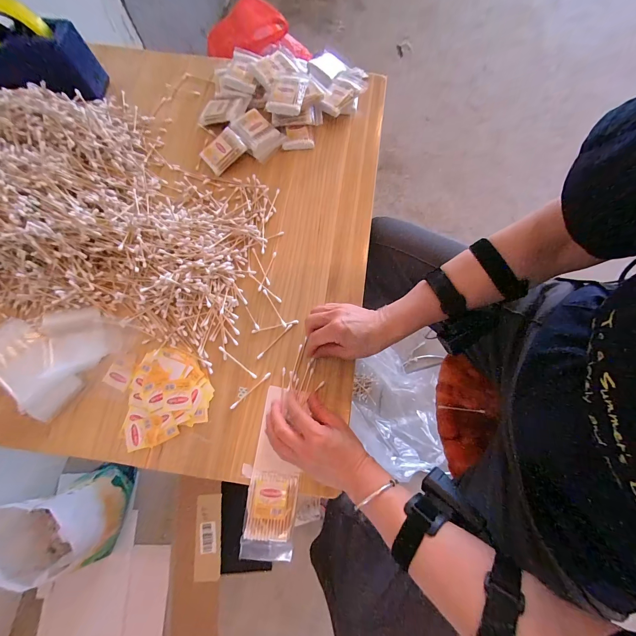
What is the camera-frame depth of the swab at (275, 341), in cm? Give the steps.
Opposite edges: (256, 359), (296, 320)
True size across the view ≈ 8.7 cm
Size in pixels = sqrt((296 - 256)^2 + (359 - 320)^2) = 56 px
Focal length ≈ 280 px
Depth = focal length * true size / size in pixels = 280 * 8.7 / 56 = 43.5 cm
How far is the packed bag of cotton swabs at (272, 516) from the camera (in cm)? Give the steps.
Opposite edges: (273, 473), (265, 561)
True size across the view ≈ 12.0 cm
Size in pixels = sqrt((273 - 265)^2 + (561 - 473)^2) = 88 px
Depth = focal length * true size / size in pixels = 280 * 12.0 / 88 = 38.2 cm
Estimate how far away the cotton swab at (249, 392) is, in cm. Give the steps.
Opposite edges: (229, 408), (270, 372)
True size across the view ≈ 8.1 cm
Size in pixels = sqrt((270 - 229)^2 + (408 - 372)^2) = 55 px
Depth = focal length * true size / size in pixels = 280 * 8.1 / 55 = 41.2 cm
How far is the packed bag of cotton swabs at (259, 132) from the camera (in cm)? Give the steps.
Opposite edges: (235, 119), (272, 154)
True size across the view ≈ 9.7 cm
Size in pixels = sqrt((272 - 235)^2 + (154 - 119)^2) = 51 px
Depth = focal length * true size / size in pixels = 280 * 9.7 / 51 = 53.3 cm
